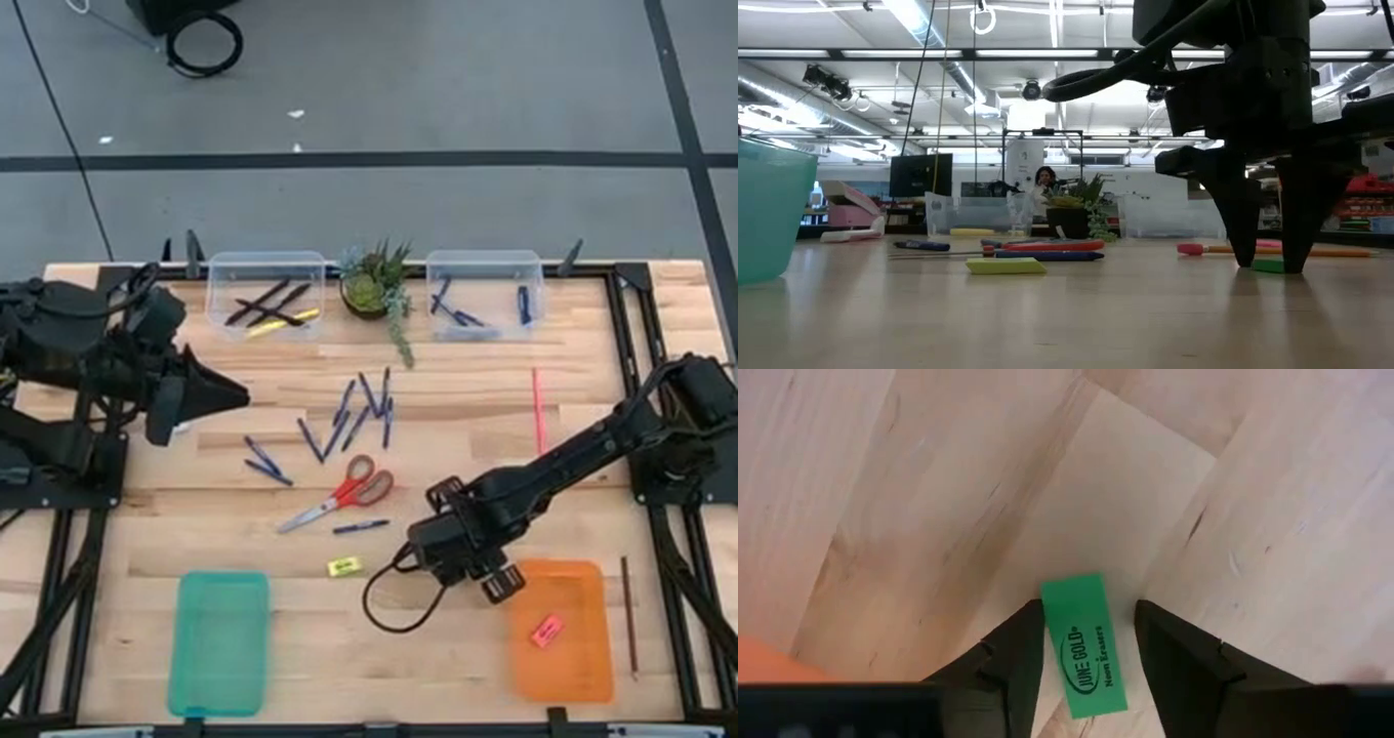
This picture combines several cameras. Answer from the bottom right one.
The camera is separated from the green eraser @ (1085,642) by 99mm.
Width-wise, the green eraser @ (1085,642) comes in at 18mm.
